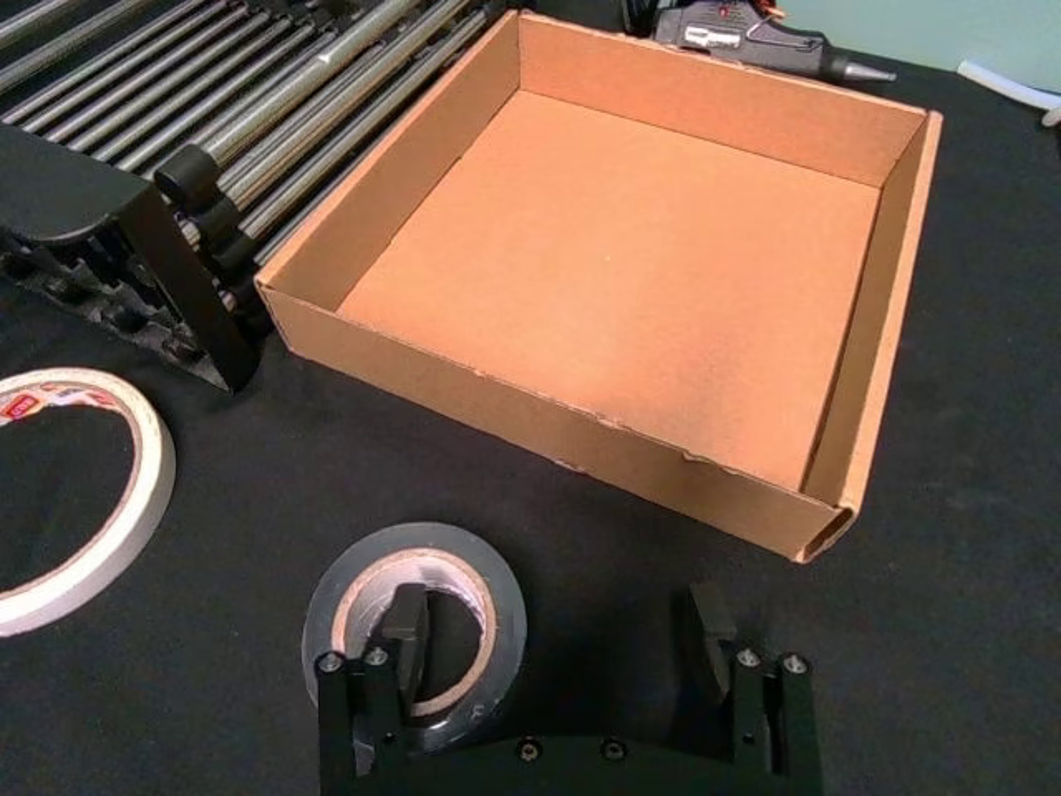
will need to grip the brown box, how wide is it
20.1 cm
the glue gun or the white tape located at [42, 601] nearer to camera
the white tape
Checking: how far is the brown box from my camera right now?
28.0 cm
How far from the white tape located at [42, 601] is the brown box located at [620, 252]?
23.7 cm
Estimate the real-world distance between the glue gun located at [741, 32] and the silver tape located at [440, 556].
30.6 cm
